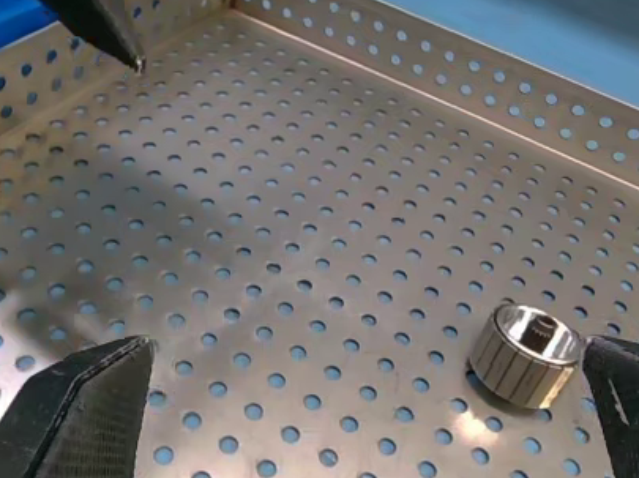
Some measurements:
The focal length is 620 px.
### How wide should I open the fingers to get around the metal roller at (524, 355)? Report lengths in meters.
0.033 meters

